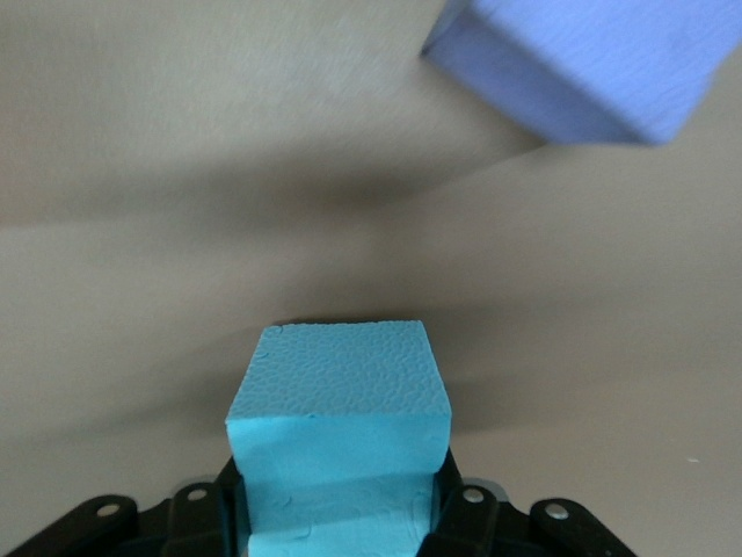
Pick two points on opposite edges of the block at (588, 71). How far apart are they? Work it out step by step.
Real size ≈ 7.5 cm
Opposite edges: (445, 71), (713, 71)
Size in pixels = 713 − 445 = 268 px
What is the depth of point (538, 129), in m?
0.153
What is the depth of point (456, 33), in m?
0.118
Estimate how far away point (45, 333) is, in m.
0.171
